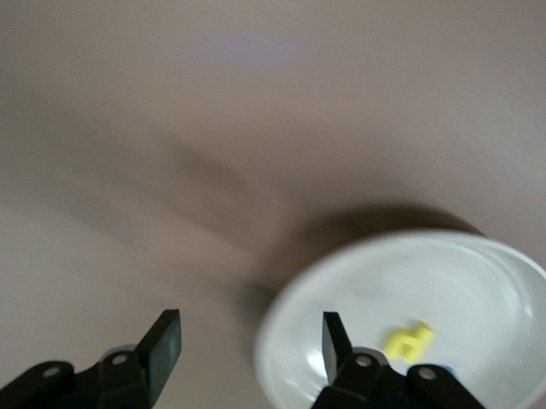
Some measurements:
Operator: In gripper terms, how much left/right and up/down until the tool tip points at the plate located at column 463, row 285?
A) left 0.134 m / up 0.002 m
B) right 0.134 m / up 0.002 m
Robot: B
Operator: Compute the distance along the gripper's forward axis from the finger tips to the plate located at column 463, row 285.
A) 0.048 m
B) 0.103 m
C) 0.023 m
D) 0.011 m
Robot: A
